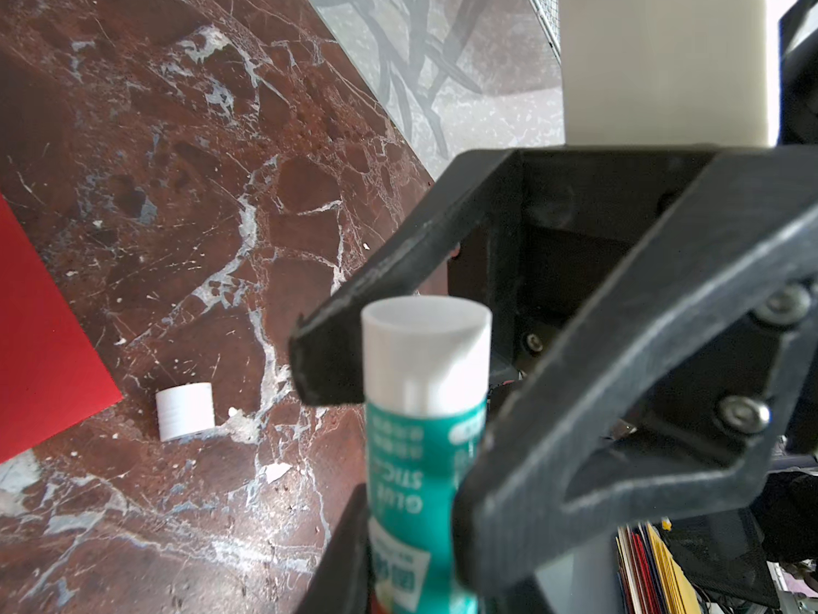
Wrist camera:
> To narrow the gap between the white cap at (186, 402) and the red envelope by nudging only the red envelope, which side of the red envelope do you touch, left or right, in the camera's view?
left
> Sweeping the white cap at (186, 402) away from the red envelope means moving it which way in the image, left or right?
right
